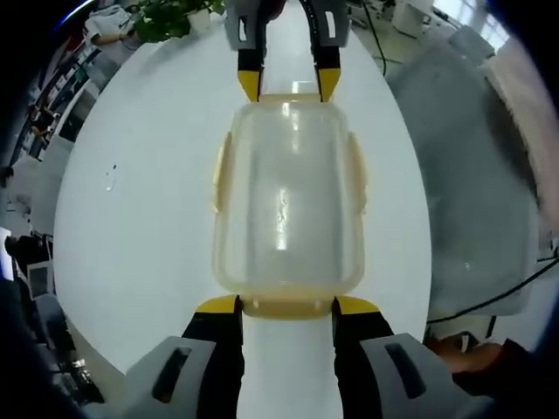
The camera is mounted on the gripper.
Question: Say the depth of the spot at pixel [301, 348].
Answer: 0.184 metres.

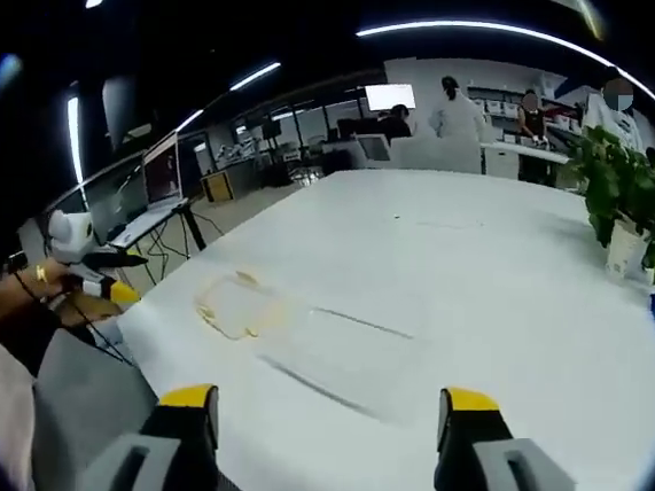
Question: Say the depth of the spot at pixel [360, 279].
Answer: 0.389 metres.

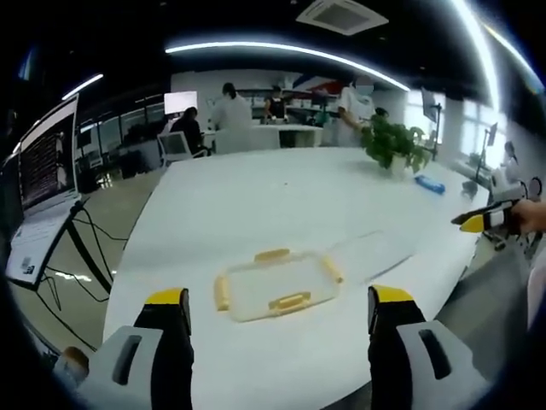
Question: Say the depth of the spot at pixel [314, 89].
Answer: 4.572 metres.

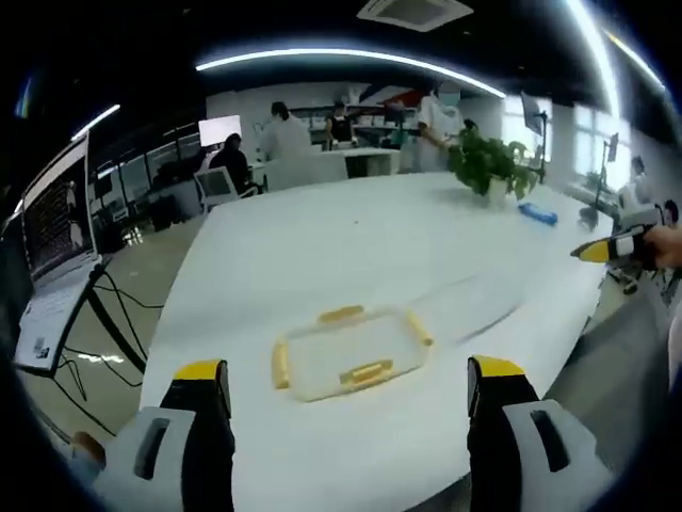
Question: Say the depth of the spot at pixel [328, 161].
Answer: 1.163 metres.

